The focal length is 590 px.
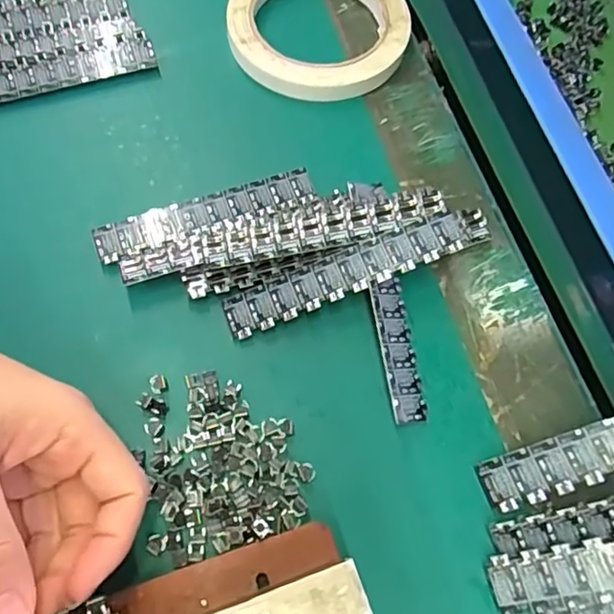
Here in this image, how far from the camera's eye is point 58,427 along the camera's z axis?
19.9 centimetres

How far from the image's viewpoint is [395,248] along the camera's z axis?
264 mm

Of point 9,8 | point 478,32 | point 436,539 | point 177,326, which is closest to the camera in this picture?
point 436,539

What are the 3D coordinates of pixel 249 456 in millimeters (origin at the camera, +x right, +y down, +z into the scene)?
(-24, 60, 244)

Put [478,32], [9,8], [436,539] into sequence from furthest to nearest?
[478,32] > [9,8] > [436,539]

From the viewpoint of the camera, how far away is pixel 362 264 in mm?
263

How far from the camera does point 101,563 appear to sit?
0.199 meters

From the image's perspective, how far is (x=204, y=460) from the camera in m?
0.242

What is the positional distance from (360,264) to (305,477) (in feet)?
0.303

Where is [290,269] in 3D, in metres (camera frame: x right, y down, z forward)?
(-0.008, -0.017, 0.265)

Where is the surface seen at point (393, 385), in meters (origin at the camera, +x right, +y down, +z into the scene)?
(0.035, 0.032, 0.253)

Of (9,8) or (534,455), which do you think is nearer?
(534,455)

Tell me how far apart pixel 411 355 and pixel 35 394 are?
0.503 feet

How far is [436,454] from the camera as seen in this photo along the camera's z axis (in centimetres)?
25.3

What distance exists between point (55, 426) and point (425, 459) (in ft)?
0.479

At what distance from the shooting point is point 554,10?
357mm

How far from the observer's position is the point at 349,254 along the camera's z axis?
0.264 metres

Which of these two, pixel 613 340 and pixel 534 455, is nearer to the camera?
pixel 534 455

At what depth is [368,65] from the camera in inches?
12.45

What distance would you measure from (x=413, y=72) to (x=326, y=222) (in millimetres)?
128

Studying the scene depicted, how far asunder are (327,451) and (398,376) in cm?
4.3

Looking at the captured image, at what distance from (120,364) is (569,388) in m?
0.199
